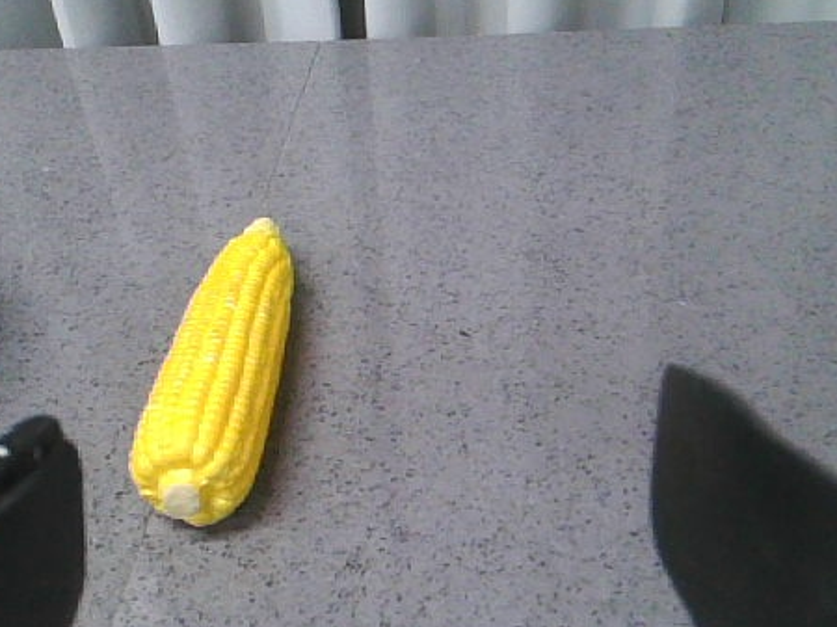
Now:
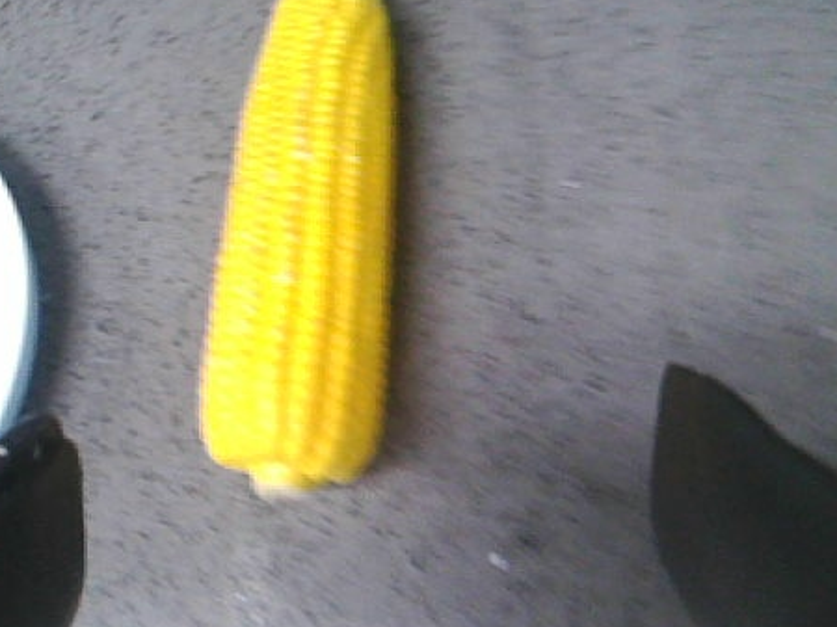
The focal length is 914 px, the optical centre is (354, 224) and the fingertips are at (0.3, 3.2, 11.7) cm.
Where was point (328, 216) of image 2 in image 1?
[243, 335]
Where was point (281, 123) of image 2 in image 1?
[219, 291]
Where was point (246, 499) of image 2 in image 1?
[144, 550]
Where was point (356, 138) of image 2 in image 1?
[267, 306]
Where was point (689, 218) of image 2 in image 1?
[476, 386]
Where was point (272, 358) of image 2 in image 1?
[194, 396]
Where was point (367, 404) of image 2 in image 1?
[251, 441]
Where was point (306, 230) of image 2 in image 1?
[227, 340]
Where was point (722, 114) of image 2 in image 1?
[500, 335]
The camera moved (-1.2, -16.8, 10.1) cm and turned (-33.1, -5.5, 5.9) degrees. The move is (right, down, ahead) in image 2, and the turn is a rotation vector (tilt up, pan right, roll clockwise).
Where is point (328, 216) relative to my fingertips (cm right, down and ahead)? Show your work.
In image 1: (243, 335)
Lens distortion: small
Corrected for the turn = (243, 335) rotated by (33.1, 5.5, -5.9) degrees = (310, -216)
Shift in y = -216 - 216 = -432 px
Pixels from centre = -216 - 224 = -440 px
Depth = (focal length × move down - pixels from centre × move ahead) / shift = (914 × (-16.8) - (-440) × 10.1) / (-432) = (-15355.2 - (-4444)) / (-432) = -10911.2 / (-432) = 25.3 cm
Right of the camera = (x - centre x) × depth / focal length = (328 - 354) × 25.3 / 914 = -0.7 cm
Down from the camera = (y - centre y) × depth / focal length = (216 - 224) × 25.3 / 914 = -0.2 cm
From the fingertips = (right, down, depth) - fingertips = (-0.7, -0.2, 25.3) - (0.3, 3.2, 11.7) = (-1.0, -3.4, 13.6) cm
Between the fingers? no
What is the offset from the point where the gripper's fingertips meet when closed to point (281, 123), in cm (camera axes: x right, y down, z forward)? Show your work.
In image 1: (219, 291)
Lens distortion: small
Corrected for the turn = (219, 291) rotated by (33.1, 5.5, -5.9) degrees = (276, -266)
Shift in y = -266 - 123 = -389 px
Pixels from centre = -266 - 224 = -490 px
Depth = (focal length × move down - pixels from centre × move ahead) / shift = (914 × (-16.8) - (-490) × 10.1) / (-389) = (-15355.2 - (-4949)) / (-389) = -10406.2 / (-389) = 26.8 cm
Right of the camera = (x - centre x) × depth / focal length = (281 - 354) × 26.8 / 914 = -2.1 cm
Down from the camera = (y - centre y) × depth / focal length = (123 - 224) × 26.8 / 914 = -3.0 cm
From the fingertips = (right, down, depth) - fingertips = (-2.1, -3.0, 26.8) - (0.3, 3.2, 11.7) = (-2.4, -6.2, 15.1) cm
Between the fingers? no
